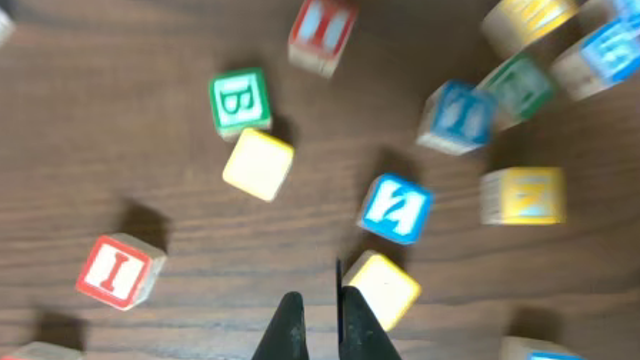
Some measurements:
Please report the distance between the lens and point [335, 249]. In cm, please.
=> Somewhere near 28 centimetres.
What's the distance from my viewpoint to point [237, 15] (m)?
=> Roughly 0.29 metres.
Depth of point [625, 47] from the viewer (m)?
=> Approximately 0.27 metres.
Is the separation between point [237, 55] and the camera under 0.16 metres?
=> nope
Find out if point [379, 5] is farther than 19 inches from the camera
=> nope
